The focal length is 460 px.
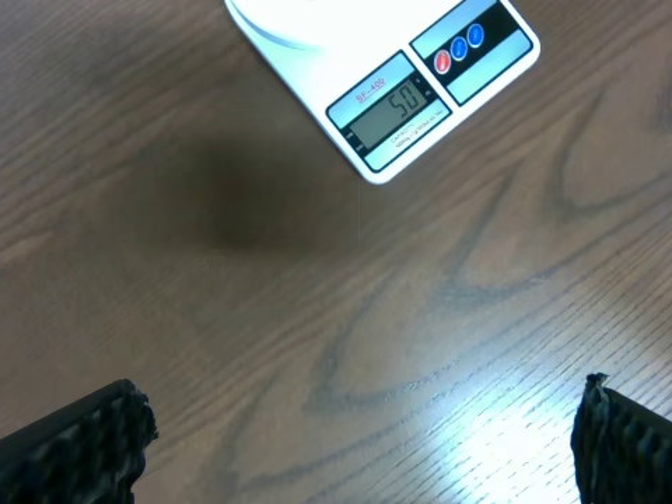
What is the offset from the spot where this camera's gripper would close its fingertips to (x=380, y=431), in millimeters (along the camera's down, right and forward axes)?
(86, 24, 205)

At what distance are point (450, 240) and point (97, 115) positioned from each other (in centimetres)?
27.4

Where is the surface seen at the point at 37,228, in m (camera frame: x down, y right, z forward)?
(-0.017, -0.217, 0.343)

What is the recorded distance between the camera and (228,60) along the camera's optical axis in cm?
33.9

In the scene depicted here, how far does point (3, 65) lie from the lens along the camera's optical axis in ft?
1.18

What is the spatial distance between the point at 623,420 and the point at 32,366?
371mm

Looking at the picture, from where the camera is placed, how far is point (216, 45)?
1.122 feet

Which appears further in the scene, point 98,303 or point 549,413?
point 98,303

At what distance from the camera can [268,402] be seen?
1.019ft

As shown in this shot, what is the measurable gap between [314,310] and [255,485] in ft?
0.40

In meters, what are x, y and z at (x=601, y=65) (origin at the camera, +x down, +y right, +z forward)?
(-0.132, 0.187, 0.307)

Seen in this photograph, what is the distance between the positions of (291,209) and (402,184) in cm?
7.9

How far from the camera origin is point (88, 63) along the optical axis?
35.2 cm

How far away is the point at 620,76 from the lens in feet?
1.00

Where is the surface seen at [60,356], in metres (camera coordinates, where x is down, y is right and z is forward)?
(0.074, -0.193, 0.331)

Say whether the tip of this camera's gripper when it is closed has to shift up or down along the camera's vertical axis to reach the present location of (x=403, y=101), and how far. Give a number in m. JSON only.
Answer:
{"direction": "up", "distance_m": 0.135}

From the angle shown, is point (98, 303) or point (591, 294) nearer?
point (591, 294)

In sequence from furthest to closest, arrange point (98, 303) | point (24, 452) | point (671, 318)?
point (98, 303)
point (671, 318)
point (24, 452)

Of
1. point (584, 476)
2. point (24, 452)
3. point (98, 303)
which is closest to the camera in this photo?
point (24, 452)

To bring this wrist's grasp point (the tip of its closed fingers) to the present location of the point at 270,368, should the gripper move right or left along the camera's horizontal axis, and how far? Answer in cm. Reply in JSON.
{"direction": "left", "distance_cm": 4.9}

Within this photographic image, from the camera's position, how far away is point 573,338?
0.29 m

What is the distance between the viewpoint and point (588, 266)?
295mm

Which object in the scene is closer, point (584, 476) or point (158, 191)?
point (584, 476)

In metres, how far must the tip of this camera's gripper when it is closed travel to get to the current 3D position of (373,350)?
0.21

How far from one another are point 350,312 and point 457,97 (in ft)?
0.53

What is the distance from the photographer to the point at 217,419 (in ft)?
1.03

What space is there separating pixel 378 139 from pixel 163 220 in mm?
163
